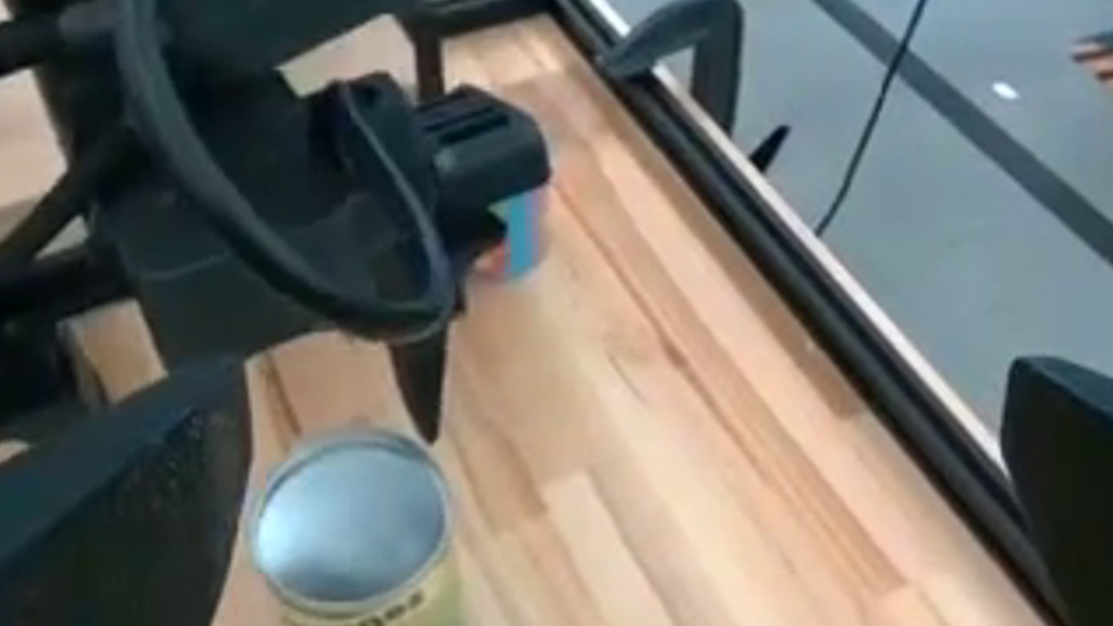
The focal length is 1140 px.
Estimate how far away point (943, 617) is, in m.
0.449
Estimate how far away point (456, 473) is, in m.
0.497
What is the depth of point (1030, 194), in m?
1.906
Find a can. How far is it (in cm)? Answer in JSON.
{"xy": [355, 505], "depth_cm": 38.2}
